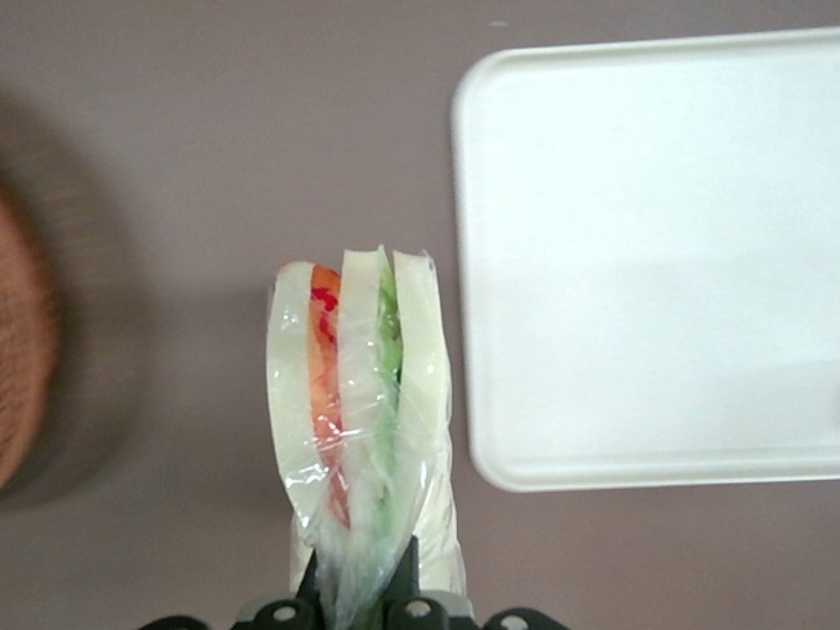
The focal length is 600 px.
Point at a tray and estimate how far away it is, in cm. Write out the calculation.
Location: (699, 216)
Edge pixels: (693, 39), (711, 482)
Size in the image = √((711 - 693)² + (482 - 39)²) = 443 px
True size ≈ 27.4 cm
Depth = focal length × true size / size in the image = 600 × 27.4 / 443 = 37.1 cm
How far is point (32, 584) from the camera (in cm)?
44.6
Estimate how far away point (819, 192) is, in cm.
35.0
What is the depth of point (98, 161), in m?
0.362
